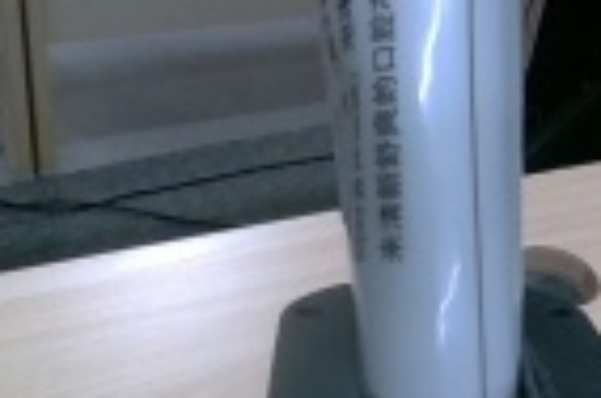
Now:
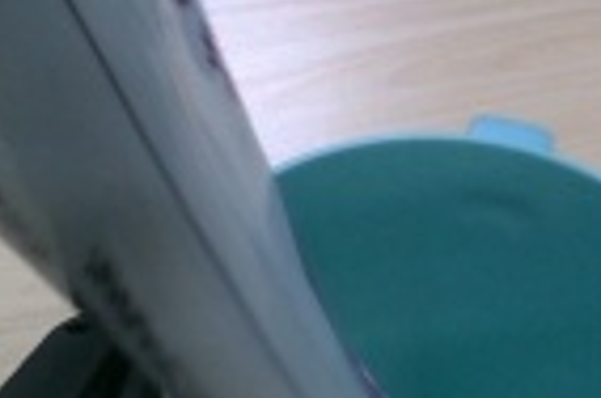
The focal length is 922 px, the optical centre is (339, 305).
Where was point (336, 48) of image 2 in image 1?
[258, 348]
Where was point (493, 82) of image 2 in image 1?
hidden
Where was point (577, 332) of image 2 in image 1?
out of view
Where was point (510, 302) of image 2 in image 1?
out of view
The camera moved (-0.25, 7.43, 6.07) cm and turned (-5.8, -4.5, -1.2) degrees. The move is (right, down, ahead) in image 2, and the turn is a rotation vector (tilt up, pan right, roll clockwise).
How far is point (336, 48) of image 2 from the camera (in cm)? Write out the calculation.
Same point in image 1: (258, 348)
Lens distortion: small
Corrected for the turn = (258, 348) rotated by (5.8, 4.5, 1.2) degrees = (331, 254)
Parallax in y = 254 - 48 = 206 px
Pixels from centre = 254 - 305 = -51 px
Depth = (focal length * move down - pixels from centre * move ahead) / parallax = (922 * 7.43 - (-51) * 6.07) / 206 = (6850.46 - (-309.57)) / 206 = 7160.03 / 206 = 34.8 cm
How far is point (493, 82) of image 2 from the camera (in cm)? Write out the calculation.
Same point in image 1: hidden, so can't triangulate
Estimated depth ≈ 34.5 cm
